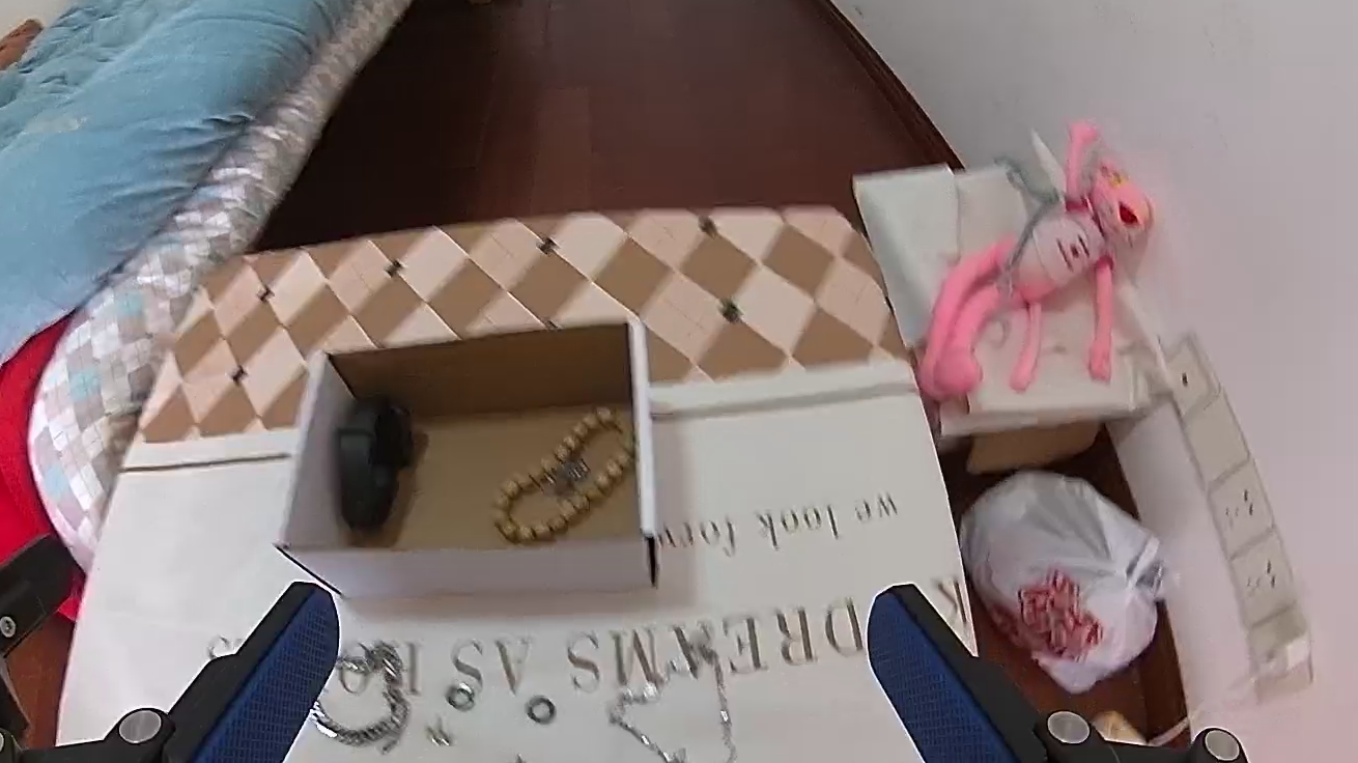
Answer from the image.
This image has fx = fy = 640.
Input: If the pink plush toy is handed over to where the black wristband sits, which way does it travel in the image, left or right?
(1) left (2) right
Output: 1
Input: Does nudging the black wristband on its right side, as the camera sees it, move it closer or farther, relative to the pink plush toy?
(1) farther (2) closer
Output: 1
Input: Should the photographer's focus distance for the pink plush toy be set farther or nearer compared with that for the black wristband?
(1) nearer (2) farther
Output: 2
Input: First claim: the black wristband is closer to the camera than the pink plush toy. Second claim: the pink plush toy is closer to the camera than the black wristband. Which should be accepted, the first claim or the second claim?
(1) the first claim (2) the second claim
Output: 1
